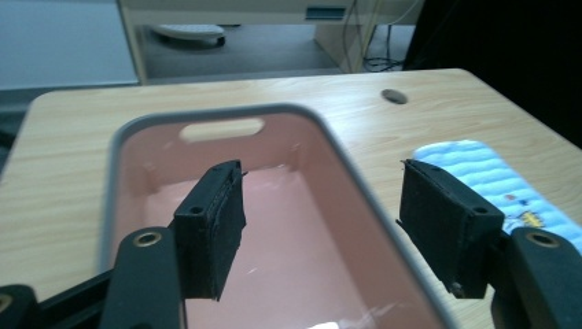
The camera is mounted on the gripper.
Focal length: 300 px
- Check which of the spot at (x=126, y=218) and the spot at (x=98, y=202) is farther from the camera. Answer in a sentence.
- The spot at (x=98, y=202) is deeper.
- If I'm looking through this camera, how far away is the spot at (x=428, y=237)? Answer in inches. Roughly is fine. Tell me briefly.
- About 3 in.
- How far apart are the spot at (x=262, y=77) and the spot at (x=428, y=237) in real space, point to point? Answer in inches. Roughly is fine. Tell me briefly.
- Best guess: 64 in.
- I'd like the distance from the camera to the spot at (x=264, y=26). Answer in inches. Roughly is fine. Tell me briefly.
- About 83 in.
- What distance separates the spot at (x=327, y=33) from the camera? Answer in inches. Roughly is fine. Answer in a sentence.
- It's 75 in away.
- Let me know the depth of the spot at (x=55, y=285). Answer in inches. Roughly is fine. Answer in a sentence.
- It's roughly 9 in from the lens.
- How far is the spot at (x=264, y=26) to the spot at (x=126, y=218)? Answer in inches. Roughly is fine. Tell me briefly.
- Looks like 84 in.
